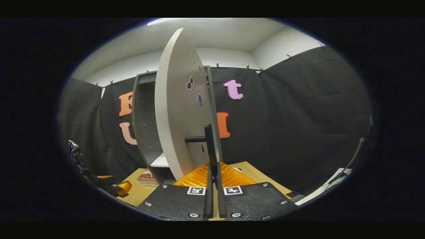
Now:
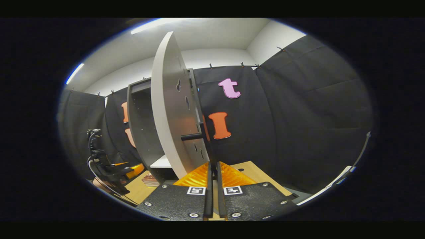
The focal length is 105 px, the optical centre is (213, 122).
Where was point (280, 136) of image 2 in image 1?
[276, 139]
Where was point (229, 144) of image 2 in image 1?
[228, 144]
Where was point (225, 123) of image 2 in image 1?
[226, 123]
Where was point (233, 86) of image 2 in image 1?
[237, 88]
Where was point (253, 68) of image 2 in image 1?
[257, 72]
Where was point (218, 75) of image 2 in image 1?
[223, 76]
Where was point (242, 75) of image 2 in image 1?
[246, 77]
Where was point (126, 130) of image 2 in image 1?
[121, 124]
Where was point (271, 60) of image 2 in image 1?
[276, 66]
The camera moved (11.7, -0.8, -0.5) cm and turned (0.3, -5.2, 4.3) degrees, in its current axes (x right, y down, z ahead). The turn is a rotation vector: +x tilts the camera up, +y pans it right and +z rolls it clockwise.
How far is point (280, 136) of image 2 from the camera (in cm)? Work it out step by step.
Same point in image 1: (276, 139)
Lens distortion: too large to triangulate
Depth ≈ 105.2 cm
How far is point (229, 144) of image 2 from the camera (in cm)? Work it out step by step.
Same point in image 1: (228, 144)
Lens distortion: small
With the camera's turn undone = (228, 144) rotated by (-0.3, 5.2, -4.3) degrees = (240, 143)
Disparity in x = 240 − 229 = 11 px
Pixels from centre = 240 − 213 = 27 px
Depth = (focal length × move right − pixels from centre × move ahead) / disparity = (105 × 11.7 − 27 × (-0.5)) / 11 = (1228.5 − (-13.5)) / 11 = 1242 / 11 = 112.9 cm
